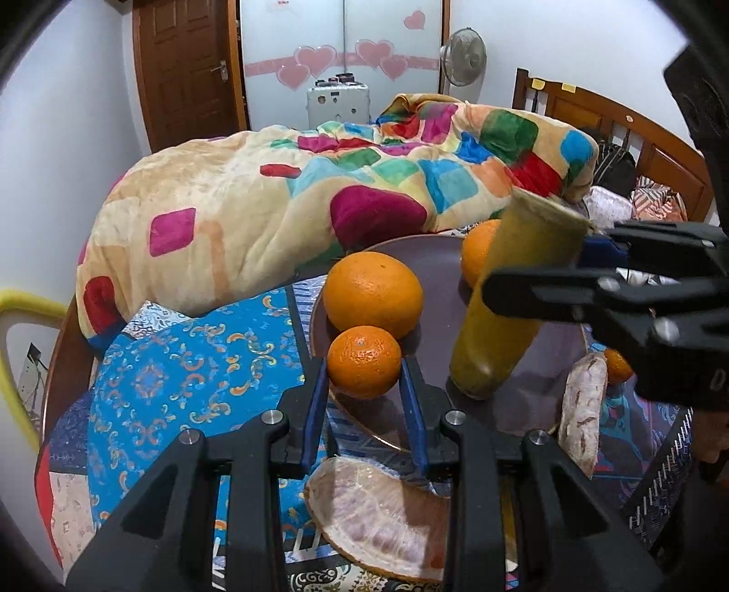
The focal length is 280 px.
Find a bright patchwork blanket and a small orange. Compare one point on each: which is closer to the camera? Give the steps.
Bright patchwork blanket: at (206, 225), depth: about 37.0 cm
Small orange: at (363, 358), depth: about 10.9 cm
Comparison: 10.9 < 37.0
Closer: small orange
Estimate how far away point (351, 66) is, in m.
1.43
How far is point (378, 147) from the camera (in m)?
0.61
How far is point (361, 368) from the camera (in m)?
0.11
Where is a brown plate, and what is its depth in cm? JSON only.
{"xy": [527, 401], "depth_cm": 13.9}
